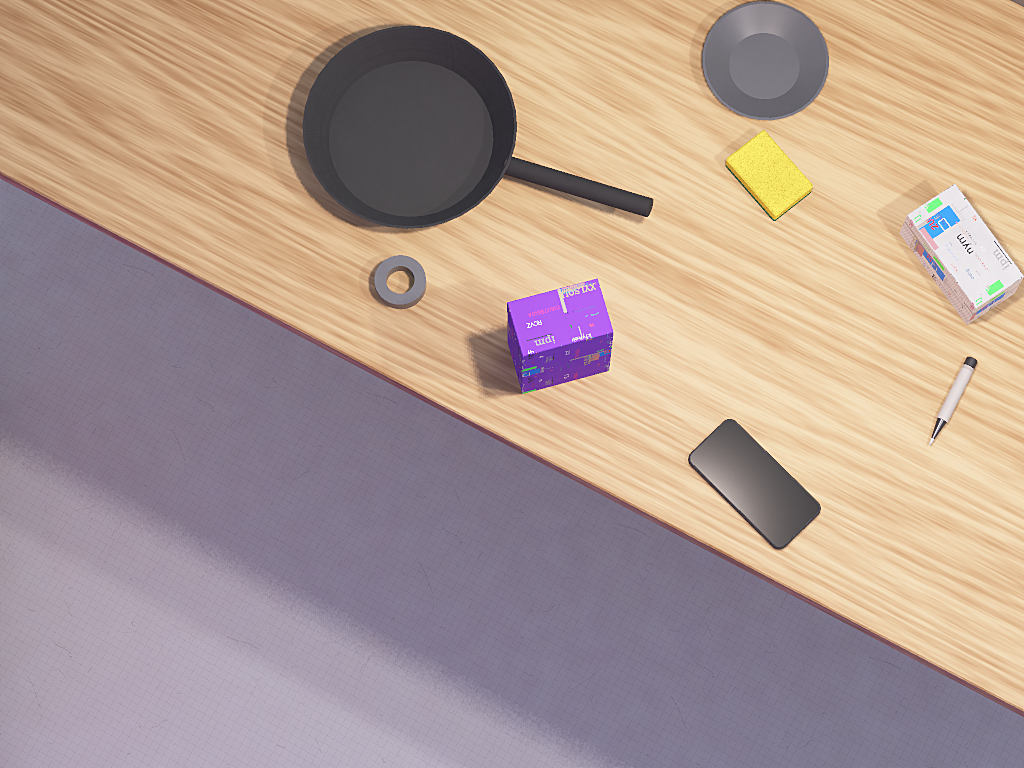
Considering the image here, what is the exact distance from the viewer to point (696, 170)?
332.4 cm

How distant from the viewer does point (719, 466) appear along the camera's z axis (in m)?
3.230

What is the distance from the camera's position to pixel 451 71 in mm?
3350

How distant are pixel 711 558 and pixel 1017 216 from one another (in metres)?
0.952

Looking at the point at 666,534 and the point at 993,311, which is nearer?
the point at 993,311

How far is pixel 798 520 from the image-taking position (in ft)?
10.548

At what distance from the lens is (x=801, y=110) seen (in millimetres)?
3318

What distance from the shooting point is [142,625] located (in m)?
4.086

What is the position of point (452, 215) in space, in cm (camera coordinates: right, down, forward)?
(-6.6, -18.7, 327.0)

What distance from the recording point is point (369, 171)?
332.0 cm

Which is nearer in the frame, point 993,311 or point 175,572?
point 993,311

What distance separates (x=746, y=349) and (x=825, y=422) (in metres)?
0.120

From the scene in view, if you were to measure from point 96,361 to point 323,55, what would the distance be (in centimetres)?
96.5

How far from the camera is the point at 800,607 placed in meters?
4.090

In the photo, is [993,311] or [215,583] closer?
[993,311]

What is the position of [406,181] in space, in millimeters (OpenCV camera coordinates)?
(-119, -228, 3317)

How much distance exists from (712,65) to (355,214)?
1.452 feet
